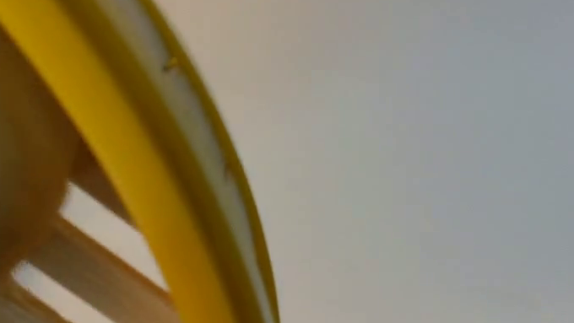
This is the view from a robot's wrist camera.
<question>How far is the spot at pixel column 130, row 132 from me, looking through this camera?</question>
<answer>69 millimetres.</answer>
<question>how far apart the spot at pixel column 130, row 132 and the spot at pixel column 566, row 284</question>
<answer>302 millimetres.</answer>
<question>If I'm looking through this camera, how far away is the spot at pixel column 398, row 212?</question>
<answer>347 millimetres.</answer>
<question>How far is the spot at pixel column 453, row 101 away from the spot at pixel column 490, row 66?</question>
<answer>22 millimetres.</answer>
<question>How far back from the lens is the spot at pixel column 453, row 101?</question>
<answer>348 millimetres.</answer>
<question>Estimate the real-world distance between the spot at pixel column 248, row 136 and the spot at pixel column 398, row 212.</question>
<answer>77 millimetres.</answer>
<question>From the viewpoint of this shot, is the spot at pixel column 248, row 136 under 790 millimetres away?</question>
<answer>Yes.</answer>
